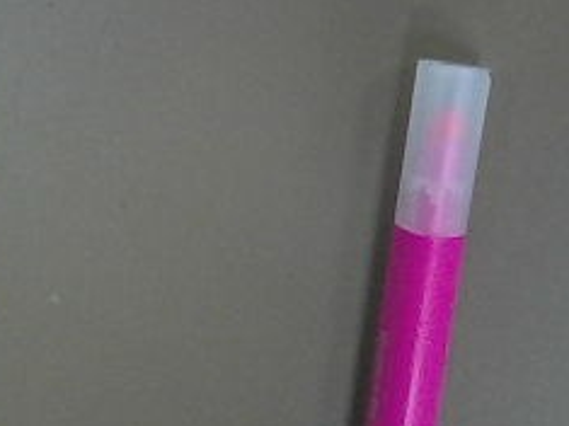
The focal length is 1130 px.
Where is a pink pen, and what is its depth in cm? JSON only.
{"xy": [449, 98], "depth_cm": 23.1}
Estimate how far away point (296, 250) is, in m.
0.246
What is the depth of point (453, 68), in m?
0.229
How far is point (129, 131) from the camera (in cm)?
24.4
